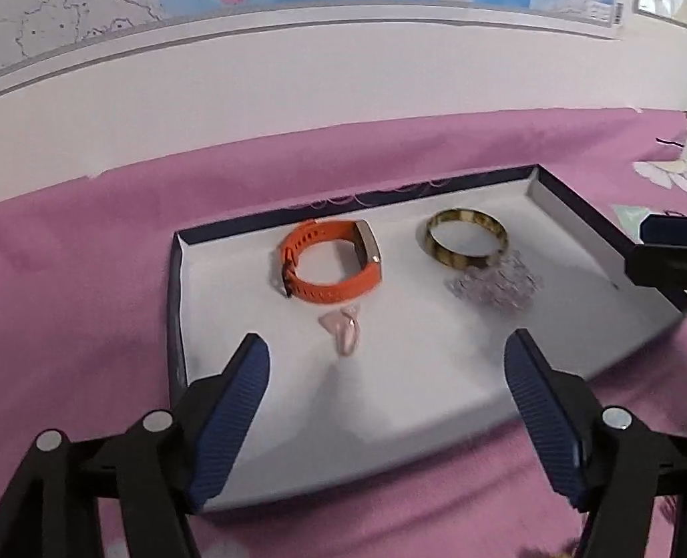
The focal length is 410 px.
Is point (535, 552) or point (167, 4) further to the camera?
point (167, 4)

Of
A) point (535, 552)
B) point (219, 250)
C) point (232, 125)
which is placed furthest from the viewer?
point (232, 125)

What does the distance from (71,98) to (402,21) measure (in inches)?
11.55

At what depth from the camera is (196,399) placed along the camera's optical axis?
3.45 inches

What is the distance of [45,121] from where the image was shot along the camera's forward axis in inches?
10.45

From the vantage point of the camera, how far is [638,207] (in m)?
0.303

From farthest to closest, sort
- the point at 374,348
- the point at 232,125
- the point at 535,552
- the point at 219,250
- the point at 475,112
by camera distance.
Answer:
1. the point at 475,112
2. the point at 232,125
3. the point at 219,250
4. the point at 374,348
5. the point at 535,552

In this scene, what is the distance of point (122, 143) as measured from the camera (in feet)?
0.994

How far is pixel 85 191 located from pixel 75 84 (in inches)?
3.62

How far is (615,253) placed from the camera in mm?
252

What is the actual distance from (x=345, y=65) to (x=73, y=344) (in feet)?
0.994

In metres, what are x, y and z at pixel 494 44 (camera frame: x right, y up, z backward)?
(0.144, 0.226, -0.332)

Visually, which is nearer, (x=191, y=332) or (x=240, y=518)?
(x=240, y=518)

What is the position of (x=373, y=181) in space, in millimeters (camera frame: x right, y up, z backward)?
(27, 88, -364)

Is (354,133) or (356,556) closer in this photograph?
(356,556)

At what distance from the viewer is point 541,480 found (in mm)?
162

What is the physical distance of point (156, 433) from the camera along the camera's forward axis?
0.245 ft

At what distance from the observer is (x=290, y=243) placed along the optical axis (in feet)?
0.873

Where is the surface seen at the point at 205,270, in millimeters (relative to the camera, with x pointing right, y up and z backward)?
(-95, 4, -272)

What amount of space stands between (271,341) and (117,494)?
6.42 inches

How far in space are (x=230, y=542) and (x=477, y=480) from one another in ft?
0.376

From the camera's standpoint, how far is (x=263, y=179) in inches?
13.29
